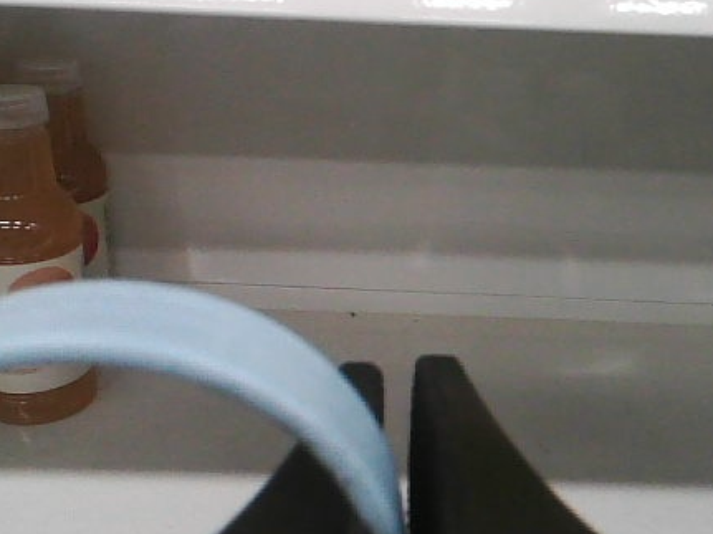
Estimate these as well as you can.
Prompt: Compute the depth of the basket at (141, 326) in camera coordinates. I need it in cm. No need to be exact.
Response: 9 centimetres.

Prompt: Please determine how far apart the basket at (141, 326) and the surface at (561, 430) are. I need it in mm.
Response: 462 millimetres.

